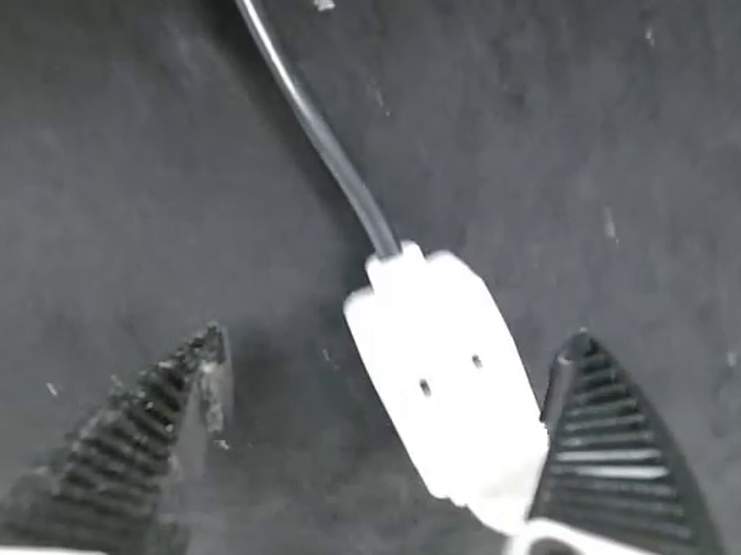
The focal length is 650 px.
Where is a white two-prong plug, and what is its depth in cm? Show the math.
Position in the image: (430, 331)
Endpoints: (393, 419), (519, 357)
Size in the image = √((519 - 393)² + (419 - 357)²) = 140 px
Actual size ≈ 3.0 cm
Depth = focal length × actual size / size in the image = 650 × 3.0 / 140 = 13.9 cm
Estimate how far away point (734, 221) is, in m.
0.144
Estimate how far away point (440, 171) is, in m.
0.136
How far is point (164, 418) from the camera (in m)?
0.101
